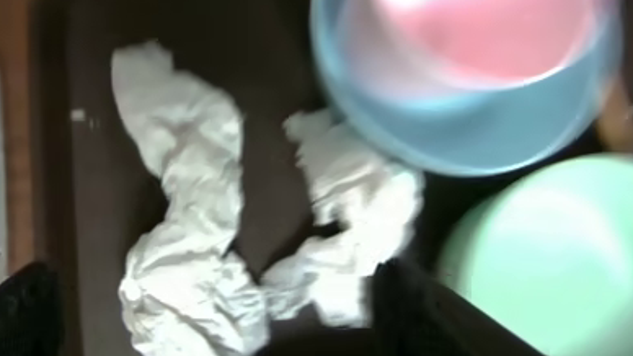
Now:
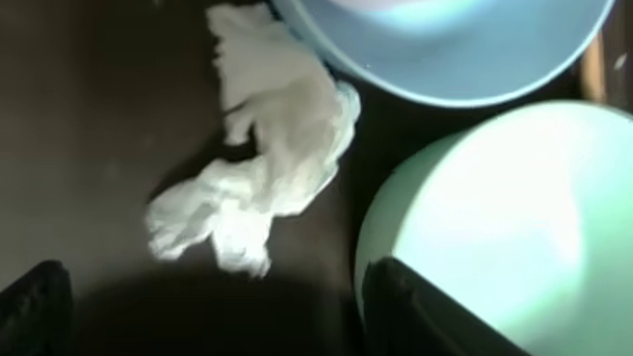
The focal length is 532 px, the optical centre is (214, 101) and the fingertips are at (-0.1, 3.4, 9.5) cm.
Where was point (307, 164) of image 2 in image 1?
[382, 231]
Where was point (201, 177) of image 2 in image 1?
[299, 252]
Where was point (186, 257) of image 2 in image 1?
[296, 318]
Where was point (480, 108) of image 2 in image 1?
[506, 173]
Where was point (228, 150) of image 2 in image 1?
[318, 230]
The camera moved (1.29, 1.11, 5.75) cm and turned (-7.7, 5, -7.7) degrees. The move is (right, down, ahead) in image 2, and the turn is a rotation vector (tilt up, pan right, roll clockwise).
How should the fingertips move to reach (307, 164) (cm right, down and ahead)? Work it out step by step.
In image 1: (382, 231)
Lens distortion: small, but there's too little parallax to triangulate reliably
Depth ≈ 15.3 cm
Right of the camera = (x - centre x) × depth / focal length = (307 - 214) × 15.3 / 532 = 2.7 cm
Down from the camera = (y - centre y) × depth / focal length = (164 - 101) × 15.3 / 532 = 1.8 cm
Offset = (right, down, depth) - fingertips = (2.7, 1.8, 15.3) - (-0.1, 3.4, 9.5) = (2.8, -1.6, 5.8) cm
Would the fingertips close on that exact spot? no
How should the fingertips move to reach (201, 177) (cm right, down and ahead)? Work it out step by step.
In image 1: (299, 252)
Lens distortion: small
Corrected for the turn = (299, 252) rotated by (7.7, -5, 7.7) degrees = (235, 183)
Shift in x = 235 - 201 = 34 px
Pixels from centre = 235 - 214 = 21 px
Depth = (focal length × move right - pixels from centre × move ahead) / shift = (532 × 1.29 - 21 × 5.75) / 34 = (686.28 - 120.75) / 34 = 565.53 / 34 = 16.6 cm
Right of the camera = (x - centre x) × depth / focal length = (201 - 214) × 16.6 / 532 = -0.4 cm
Down from the camera = (y - centre y) × depth / focal length = (177 - 101) × 16.6 / 532 = 2.4 cm
Offset = (right, down, depth) - fingertips = (-0.4, 2.4, 16.6) - (-0.1, 3.4, 9.5) = (-0.3, -1.0, 7.1) cm
Would the fingertips close on that exact spot? no
